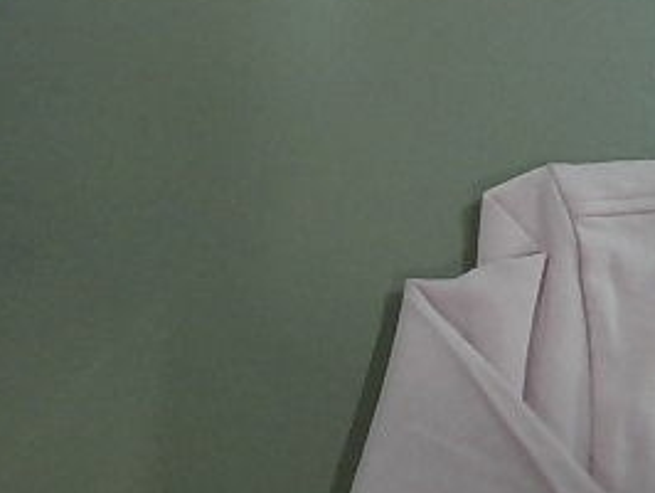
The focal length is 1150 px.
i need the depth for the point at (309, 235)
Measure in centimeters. Depth: 29.3 cm.
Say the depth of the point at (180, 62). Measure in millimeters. Estimated at 302 mm.
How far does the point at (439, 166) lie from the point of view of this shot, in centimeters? I'd say 30.5 cm.
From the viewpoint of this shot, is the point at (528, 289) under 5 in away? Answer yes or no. no
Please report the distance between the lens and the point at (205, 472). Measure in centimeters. Its depth is about 27.2 cm.
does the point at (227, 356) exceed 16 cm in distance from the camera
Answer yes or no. yes
